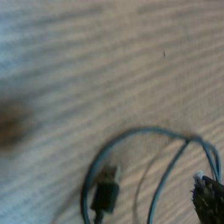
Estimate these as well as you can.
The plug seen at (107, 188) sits 36 mm from the gripper's fingertips.
